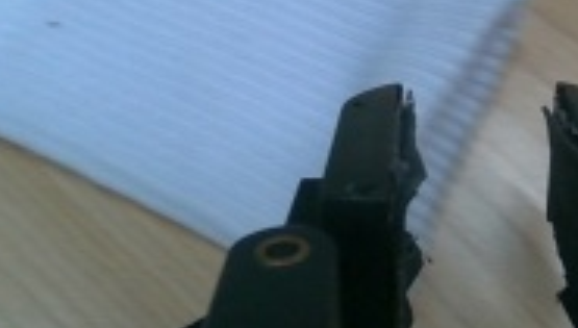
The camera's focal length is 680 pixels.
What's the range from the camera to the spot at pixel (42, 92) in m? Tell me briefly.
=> The spot at pixel (42, 92) sits about 0.164 metres away.
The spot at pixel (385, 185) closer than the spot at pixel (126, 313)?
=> Yes
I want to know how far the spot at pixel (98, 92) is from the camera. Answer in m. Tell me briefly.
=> I'd say 0.159 metres.
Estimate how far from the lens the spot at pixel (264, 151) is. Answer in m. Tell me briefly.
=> Roughly 0.143 metres.
